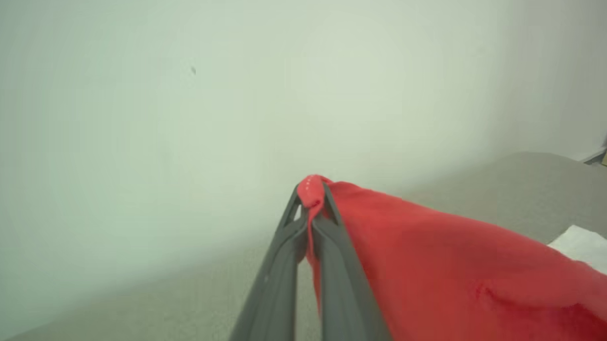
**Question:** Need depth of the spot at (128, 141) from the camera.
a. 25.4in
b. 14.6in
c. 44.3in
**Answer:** b

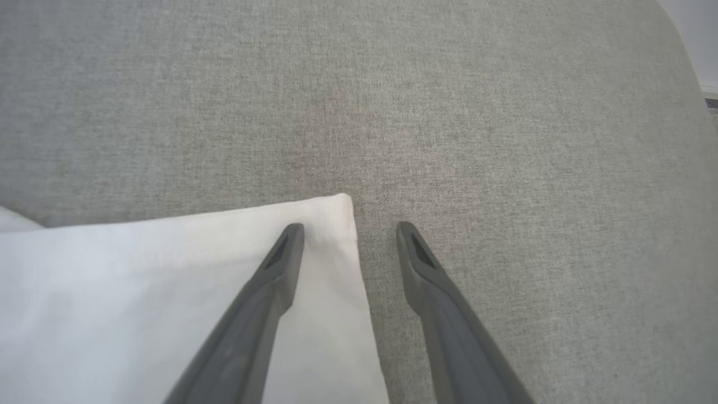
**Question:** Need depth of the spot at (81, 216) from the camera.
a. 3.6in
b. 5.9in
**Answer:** a

